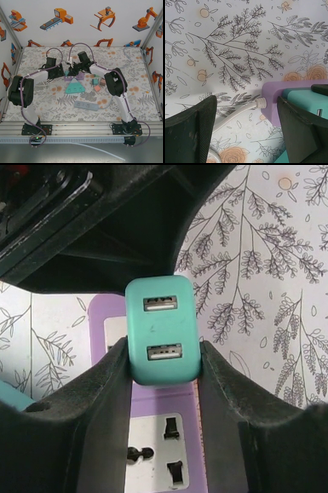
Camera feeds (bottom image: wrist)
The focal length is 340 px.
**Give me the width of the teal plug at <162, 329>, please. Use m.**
Roughly 0.025 metres

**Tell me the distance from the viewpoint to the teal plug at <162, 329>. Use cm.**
Roughly 12.1 centimetres

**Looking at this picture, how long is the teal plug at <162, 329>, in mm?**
Roughly 40 millimetres

